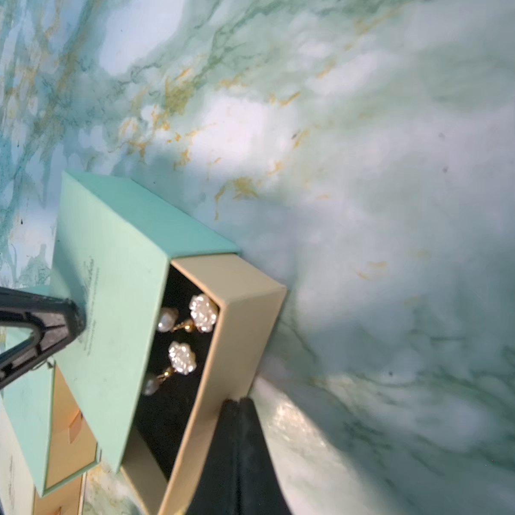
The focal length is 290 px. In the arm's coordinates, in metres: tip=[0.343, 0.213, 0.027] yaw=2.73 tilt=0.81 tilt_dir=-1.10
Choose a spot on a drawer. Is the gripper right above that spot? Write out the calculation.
Drawer: at (249, 302)
Going straight down, the gripper lands at: (258, 397)
Offset right in the picture ≈ 0.011 m (measured parallel to the ground, though from here the point appears left of the landing spot)
Offset up in the picture ≈ 0.037 m
Picture right, in the arm's axes = (cos(yaw), sin(yaw)) = (cos(2.73), sin(2.73)) = (-0.916, 0.400)
Picture up, in the arm's axes = (-sin(yaw), cos(yaw)) = (-0.400, -0.916)
Move = offset right × picture right + offset up × picture up = 0.011 × (-0.916, 0.400) + 0.037 × (-0.400, -0.916) = (-0.025, -0.029) m
New position = tip + move = (0.343, 0.213) + (-0.025, -0.029) = (0.318, 0.184) m
Length of the move = √((-0.025)² + (-0.029)²) = 0.038 m
Lined up (within 0.02 m)? 0.038 ≥ 0.02, so no
